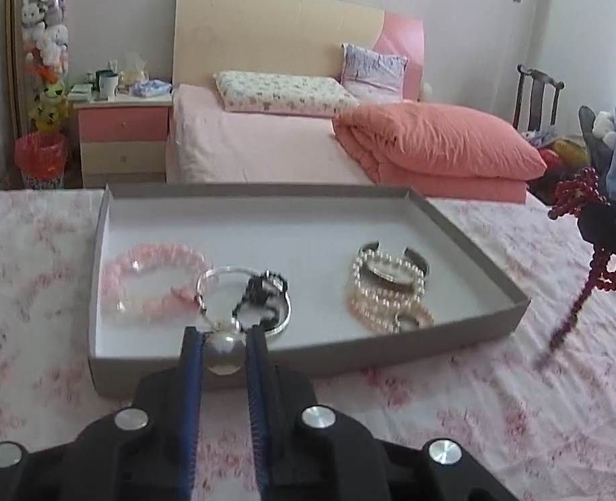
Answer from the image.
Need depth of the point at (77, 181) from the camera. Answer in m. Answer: That's 1.830 m.
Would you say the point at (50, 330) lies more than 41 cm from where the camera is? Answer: no
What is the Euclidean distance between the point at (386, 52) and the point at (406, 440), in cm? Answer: Estimated: 241.8 cm.
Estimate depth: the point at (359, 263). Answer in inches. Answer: It's about 13.7 in away.
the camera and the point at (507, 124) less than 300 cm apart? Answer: yes
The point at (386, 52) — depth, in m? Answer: Looks like 2.237 m.
